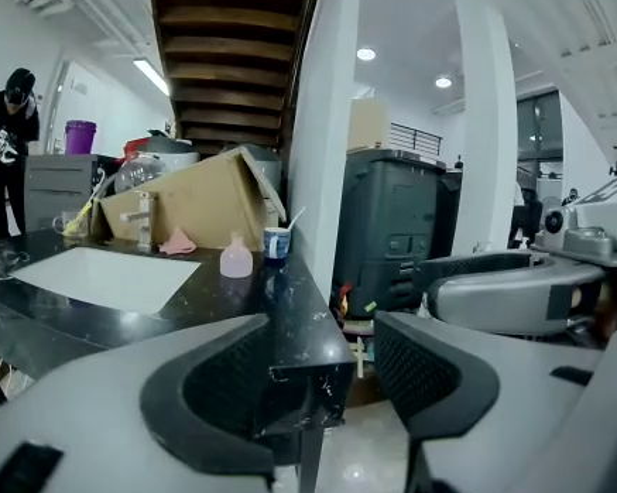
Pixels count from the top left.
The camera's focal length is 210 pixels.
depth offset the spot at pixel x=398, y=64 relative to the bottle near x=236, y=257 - 370.5 centimeters
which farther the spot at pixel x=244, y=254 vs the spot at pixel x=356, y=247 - the spot at pixel x=356, y=247
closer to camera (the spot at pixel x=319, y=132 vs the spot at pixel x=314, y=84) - the spot at pixel x=319, y=132
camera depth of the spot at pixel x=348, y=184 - 116.1 centimeters
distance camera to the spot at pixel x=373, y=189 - 104.1 centimeters
